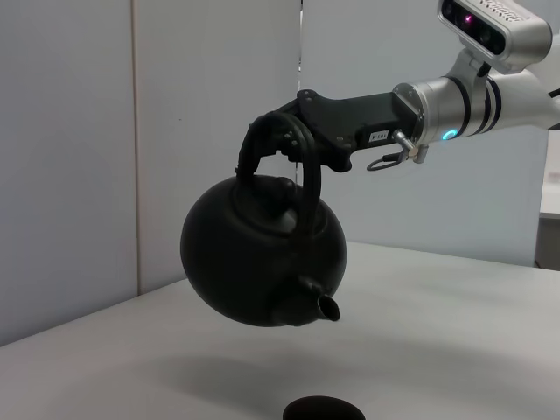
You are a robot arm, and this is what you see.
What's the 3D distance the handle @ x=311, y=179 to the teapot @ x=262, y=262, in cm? 6.2 cm.
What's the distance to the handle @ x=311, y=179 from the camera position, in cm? 34.6 cm.
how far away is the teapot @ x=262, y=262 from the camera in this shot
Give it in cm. 34.6 cm.
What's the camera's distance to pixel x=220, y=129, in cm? 76.0 cm.
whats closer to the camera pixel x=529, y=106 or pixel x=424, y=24 Pixel x=529, y=106.
